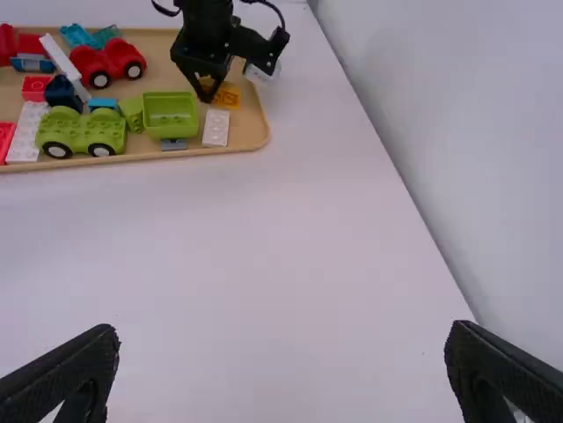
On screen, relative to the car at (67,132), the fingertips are lower.
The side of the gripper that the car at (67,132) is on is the left.
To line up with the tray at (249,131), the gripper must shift left.
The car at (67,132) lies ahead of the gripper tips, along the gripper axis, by 33.2 cm.
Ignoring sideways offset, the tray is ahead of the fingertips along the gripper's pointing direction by 42.6 cm.
